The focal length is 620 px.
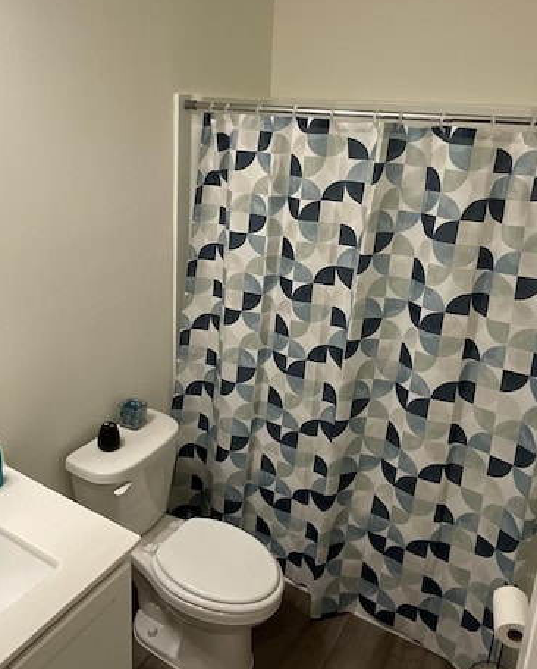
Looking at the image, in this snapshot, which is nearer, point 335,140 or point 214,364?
point 335,140

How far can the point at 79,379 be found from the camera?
196 cm

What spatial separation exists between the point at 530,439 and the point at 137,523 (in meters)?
1.28

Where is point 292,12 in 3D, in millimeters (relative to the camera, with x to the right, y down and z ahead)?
(93, -1287, 2460)

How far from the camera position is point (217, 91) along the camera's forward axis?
2.27m

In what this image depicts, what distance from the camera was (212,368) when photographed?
239cm

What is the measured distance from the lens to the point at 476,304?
6.20ft

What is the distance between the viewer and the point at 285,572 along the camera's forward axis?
2.45 meters

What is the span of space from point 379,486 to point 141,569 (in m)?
0.86

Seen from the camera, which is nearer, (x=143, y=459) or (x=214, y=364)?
(x=143, y=459)

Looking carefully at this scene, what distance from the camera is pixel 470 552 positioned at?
2.06 m

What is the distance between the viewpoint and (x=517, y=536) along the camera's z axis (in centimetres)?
194

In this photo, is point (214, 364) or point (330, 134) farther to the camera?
point (214, 364)

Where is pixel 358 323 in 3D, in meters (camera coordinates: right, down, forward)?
(0.29, -0.04, 2.02)

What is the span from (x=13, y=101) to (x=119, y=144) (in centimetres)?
41

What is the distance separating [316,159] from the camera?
1967 millimetres

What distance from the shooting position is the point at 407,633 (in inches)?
89.5

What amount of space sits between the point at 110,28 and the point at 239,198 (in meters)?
0.66

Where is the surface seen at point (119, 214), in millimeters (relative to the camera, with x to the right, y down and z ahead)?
(-490, -392, 1988)

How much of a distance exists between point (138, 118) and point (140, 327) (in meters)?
0.72

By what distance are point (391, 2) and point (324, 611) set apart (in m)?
2.25
